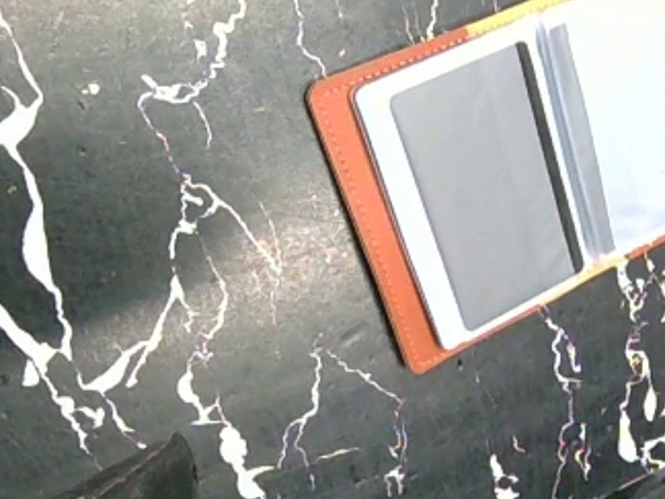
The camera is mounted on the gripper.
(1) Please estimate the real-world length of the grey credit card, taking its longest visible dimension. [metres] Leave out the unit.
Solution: 0.084
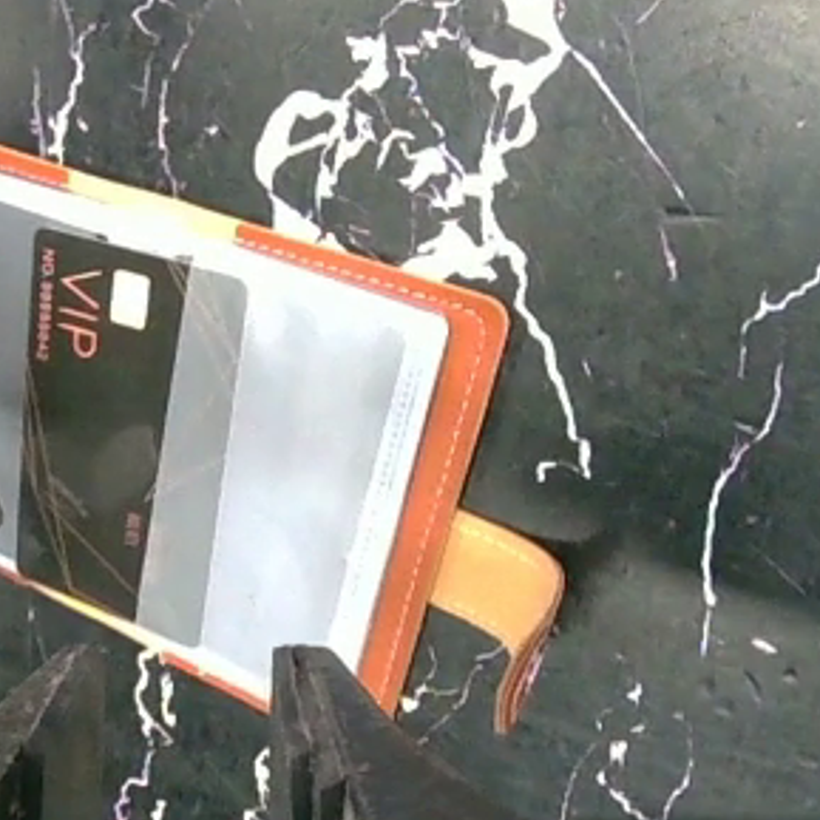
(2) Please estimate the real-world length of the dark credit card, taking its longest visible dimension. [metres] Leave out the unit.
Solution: 0.083
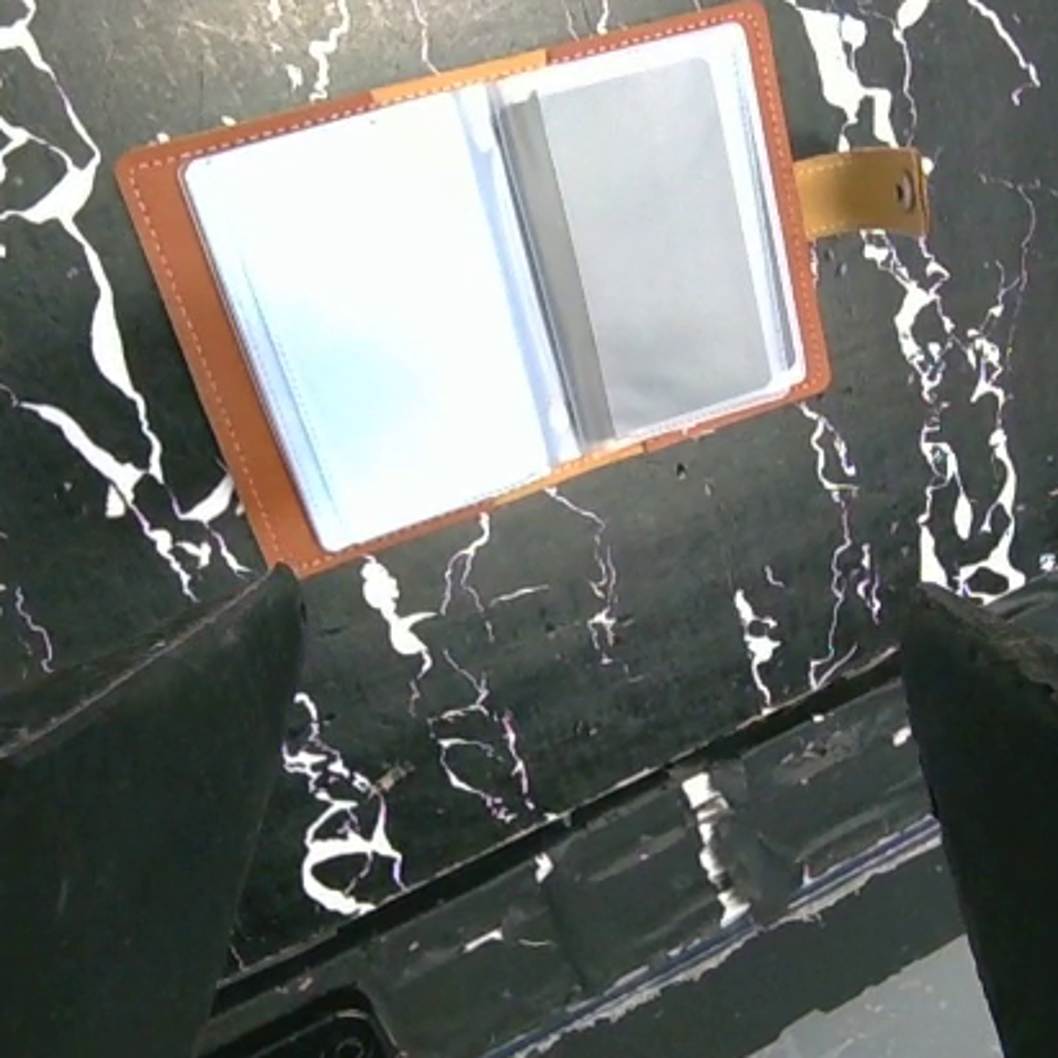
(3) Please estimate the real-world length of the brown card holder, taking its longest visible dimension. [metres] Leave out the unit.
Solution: 0.156
